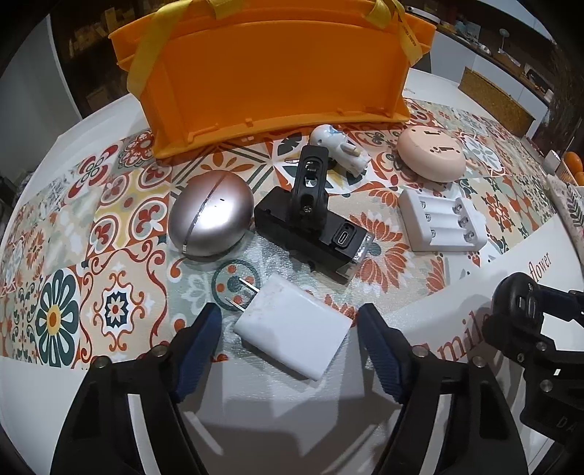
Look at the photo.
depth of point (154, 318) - 4.6 inches
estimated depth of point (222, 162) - 7.2 inches
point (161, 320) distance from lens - 4.6 inches
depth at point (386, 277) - 5.2 inches
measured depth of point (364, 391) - 3.9 inches
